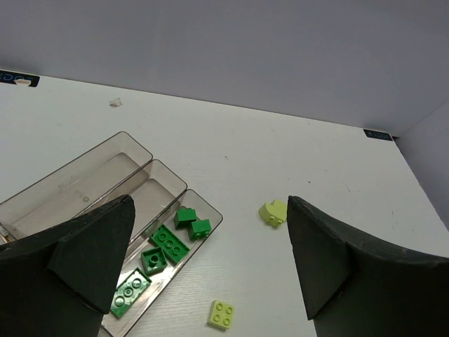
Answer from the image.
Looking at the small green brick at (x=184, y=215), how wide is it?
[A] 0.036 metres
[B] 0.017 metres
A
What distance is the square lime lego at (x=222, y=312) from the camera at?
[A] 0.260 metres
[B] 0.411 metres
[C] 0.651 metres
B
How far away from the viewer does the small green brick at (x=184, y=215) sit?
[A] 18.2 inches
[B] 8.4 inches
A
